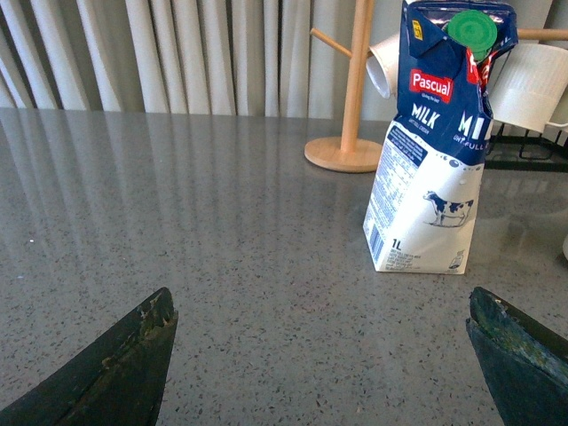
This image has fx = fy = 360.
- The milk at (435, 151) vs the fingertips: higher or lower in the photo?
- Higher.
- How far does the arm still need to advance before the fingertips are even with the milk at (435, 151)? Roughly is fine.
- 0.15 metres forward.
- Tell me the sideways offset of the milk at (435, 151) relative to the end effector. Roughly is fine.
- 0.09 metres to the right.
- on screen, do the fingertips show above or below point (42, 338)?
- Above.
